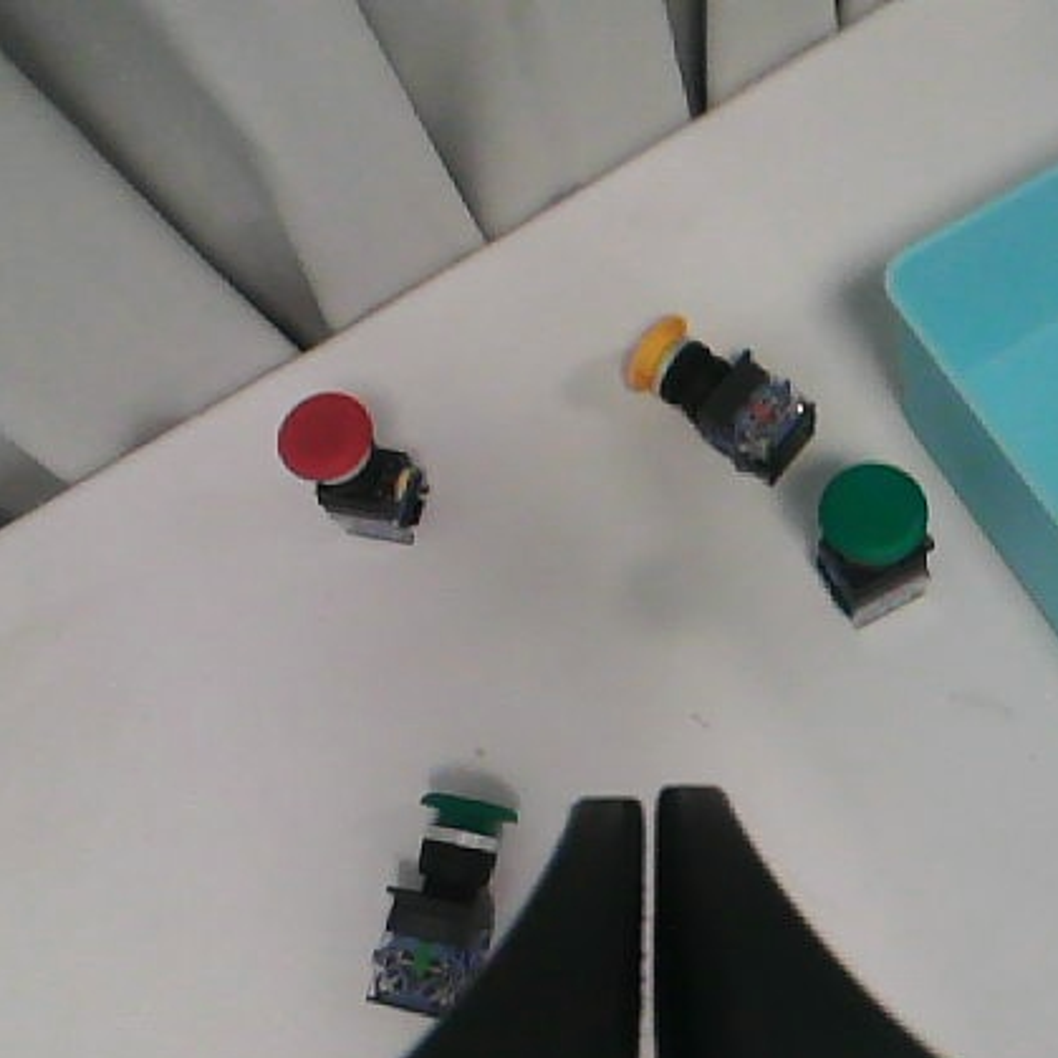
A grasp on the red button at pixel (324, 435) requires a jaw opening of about 0.037 m.
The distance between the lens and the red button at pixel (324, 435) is 0.485 m.
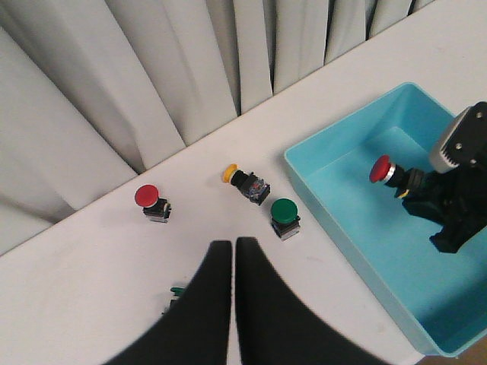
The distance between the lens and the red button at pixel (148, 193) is 0.581 m.
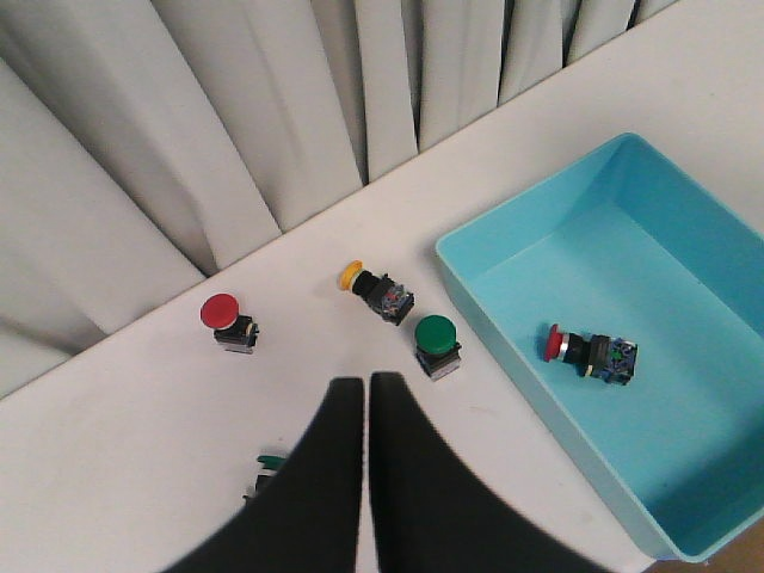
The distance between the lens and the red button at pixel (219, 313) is 0.576 m.
